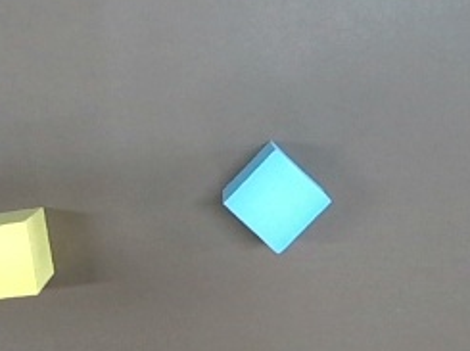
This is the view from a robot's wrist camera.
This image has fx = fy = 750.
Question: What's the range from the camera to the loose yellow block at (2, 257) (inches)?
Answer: 23.1 inches.

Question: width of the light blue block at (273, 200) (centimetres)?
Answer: 6.7 centimetres.

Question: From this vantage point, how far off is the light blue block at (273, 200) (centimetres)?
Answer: 57.8 centimetres.

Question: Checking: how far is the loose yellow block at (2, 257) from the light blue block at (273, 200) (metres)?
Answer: 0.218 metres.

